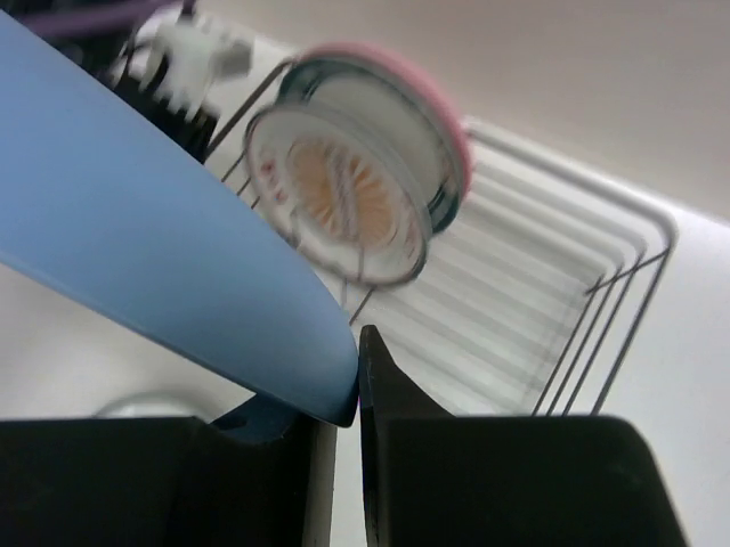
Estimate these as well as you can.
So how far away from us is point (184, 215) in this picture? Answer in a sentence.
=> The camera is separated from point (184, 215) by 6.9 cm.
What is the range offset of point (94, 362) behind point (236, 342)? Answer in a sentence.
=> Point (94, 362) is more remote from the camera than point (236, 342) by 40.6 cm.
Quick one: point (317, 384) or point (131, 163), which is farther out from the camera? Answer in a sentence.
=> Of the pair point (131, 163) and point (317, 384), the one farther out is point (317, 384).
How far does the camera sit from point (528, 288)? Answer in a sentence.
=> Point (528, 288) sits 46.8 cm from the camera.
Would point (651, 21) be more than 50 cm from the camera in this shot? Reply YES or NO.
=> NO.
